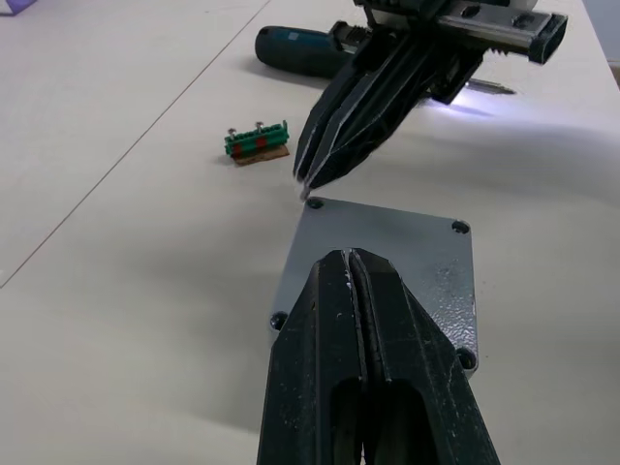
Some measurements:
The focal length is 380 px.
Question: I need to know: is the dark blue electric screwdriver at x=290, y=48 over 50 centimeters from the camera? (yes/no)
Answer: No.

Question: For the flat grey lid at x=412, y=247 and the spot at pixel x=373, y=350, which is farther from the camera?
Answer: flat grey lid at x=412, y=247

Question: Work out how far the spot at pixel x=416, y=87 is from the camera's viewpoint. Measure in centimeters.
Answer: 15.7

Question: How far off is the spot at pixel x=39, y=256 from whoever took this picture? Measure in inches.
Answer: 9.1

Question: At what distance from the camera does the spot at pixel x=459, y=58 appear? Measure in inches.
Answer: 6.6

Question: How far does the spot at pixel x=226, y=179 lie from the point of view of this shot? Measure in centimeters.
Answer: 27.3

